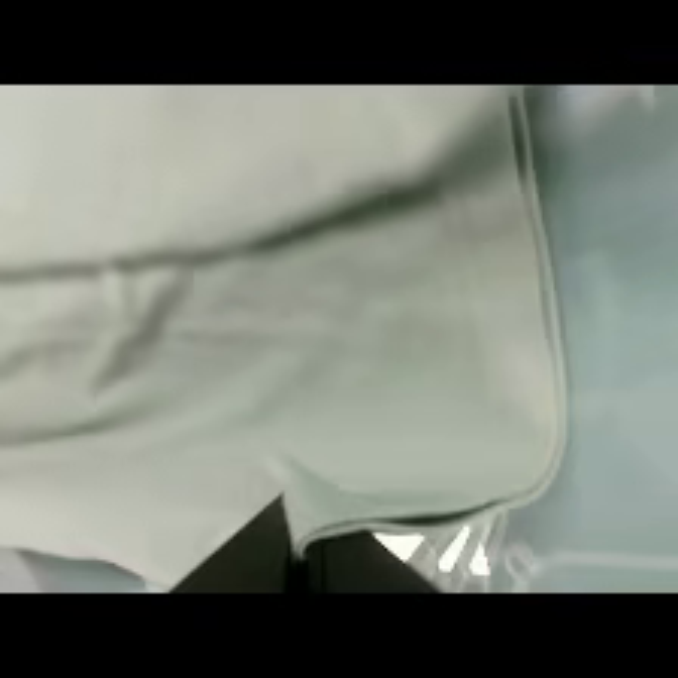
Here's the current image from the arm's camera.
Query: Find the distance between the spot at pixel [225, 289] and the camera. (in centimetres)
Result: 25.1 centimetres
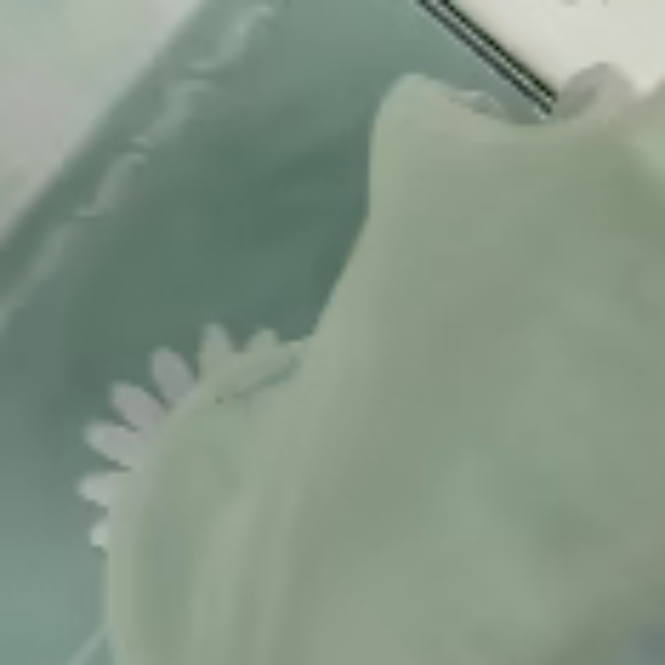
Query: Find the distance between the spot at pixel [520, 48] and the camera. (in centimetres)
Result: 51.0 centimetres
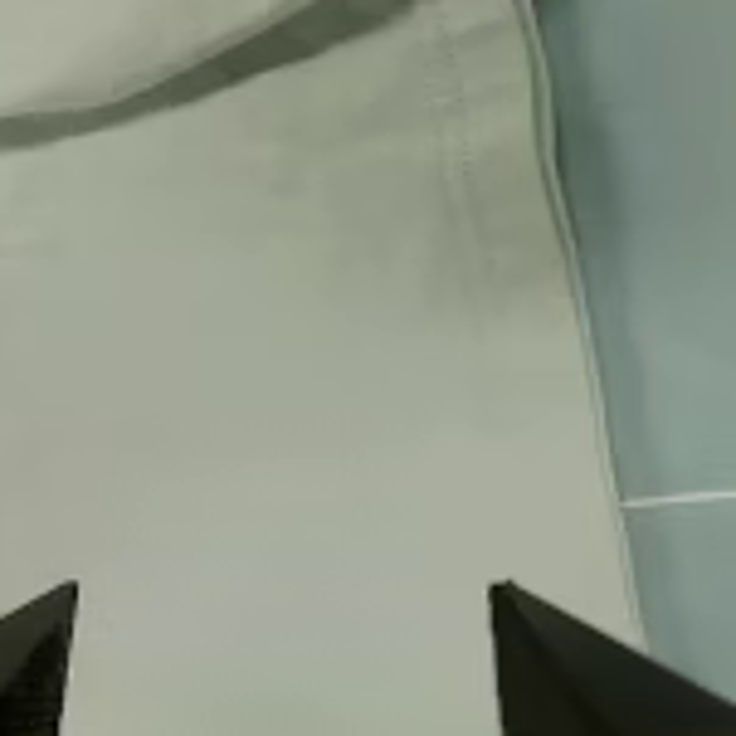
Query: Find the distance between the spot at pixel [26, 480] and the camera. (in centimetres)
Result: 32.2 centimetres
